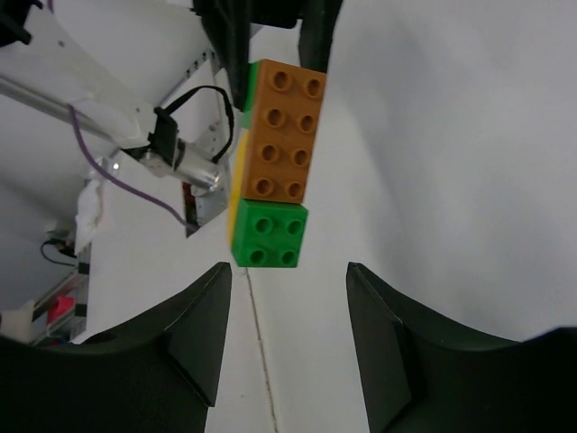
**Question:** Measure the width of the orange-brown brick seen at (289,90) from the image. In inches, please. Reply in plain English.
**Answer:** The orange-brown brick seen at (289,90) is approximately 1.2 in in width.

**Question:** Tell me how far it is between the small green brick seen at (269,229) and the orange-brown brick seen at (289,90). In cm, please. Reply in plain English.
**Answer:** A string stretched from the small green brick seen at (269,229) to the orange-brown brick seen at (289,90) would measure 6.2 cm.

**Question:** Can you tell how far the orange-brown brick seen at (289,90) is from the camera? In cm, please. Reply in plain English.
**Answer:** Relative to the camera, the orange-brown brick seen at (289,90) sits at a depth of 15.7 cm.

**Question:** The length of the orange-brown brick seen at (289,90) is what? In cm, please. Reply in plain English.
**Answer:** The object referred to as the orange-brown brick seen at (289,90) is roughly 6.0 cm long.

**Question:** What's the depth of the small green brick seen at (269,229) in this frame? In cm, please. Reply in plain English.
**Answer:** The camera is separated from the small green brick seen at (269,229) by 16.2 cm.

